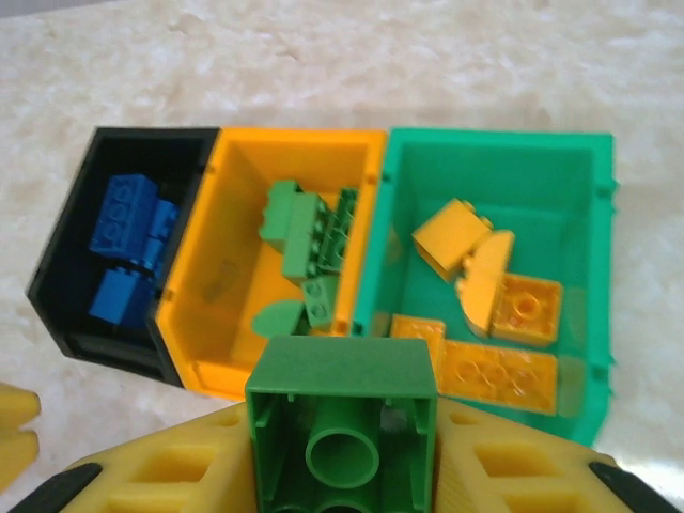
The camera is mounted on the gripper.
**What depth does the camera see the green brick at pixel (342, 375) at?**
7.7cm.

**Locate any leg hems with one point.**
Not visible.

